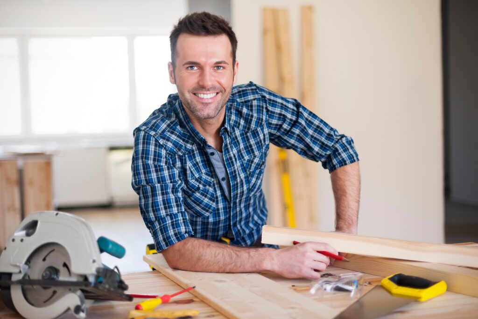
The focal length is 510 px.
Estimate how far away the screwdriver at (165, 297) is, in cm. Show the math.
Edges: (134, 308), (194, 288)
Physical size parallel to the image plane ≈ 13.7 cm
Apparent size = √((194 − 134)² + (308 − 288)²) = 63 px
Depth = focal length × physical size / apparent size = 510 × 13.7 / 63 = 110.9 cm
